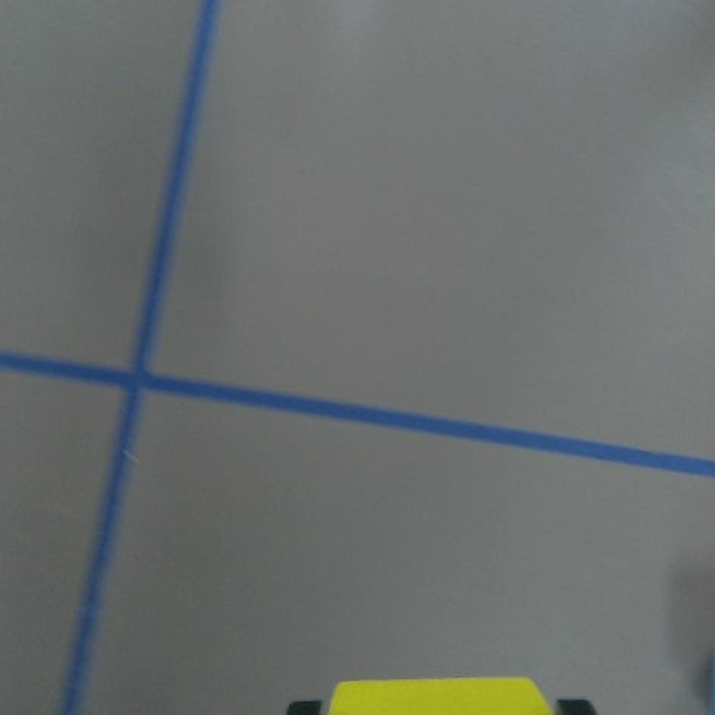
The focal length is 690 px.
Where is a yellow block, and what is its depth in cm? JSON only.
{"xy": [408, 693], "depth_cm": 14.1}
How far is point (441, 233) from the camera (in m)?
0.40
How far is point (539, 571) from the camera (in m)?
0.40
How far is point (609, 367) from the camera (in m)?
0.40
